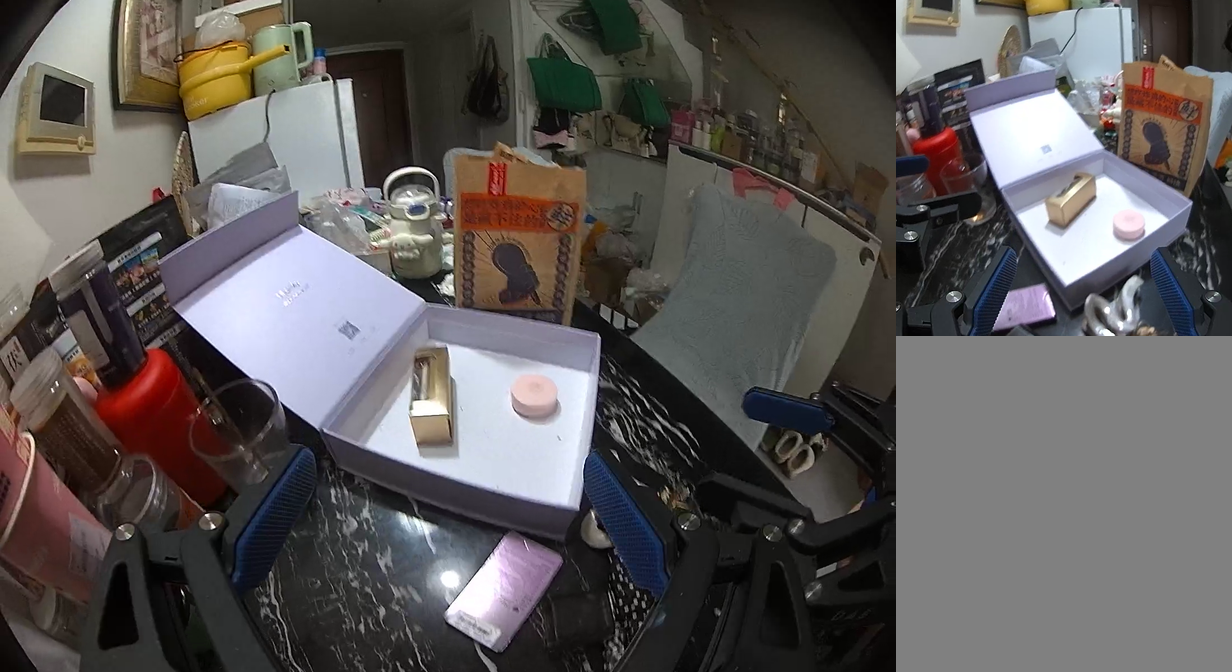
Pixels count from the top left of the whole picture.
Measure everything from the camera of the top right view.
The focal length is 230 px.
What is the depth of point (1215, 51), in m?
2.19
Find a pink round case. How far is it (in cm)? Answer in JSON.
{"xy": [1128, 225], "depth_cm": 33.6}
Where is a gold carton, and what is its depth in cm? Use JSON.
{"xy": [1071, 202], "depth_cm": 36.4}
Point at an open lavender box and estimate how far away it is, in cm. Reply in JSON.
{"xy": [1178, 228], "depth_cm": 32.0}
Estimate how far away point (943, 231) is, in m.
0.38
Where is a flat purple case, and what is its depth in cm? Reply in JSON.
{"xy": [1025, 308], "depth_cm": 24.2}
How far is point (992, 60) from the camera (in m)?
0.83
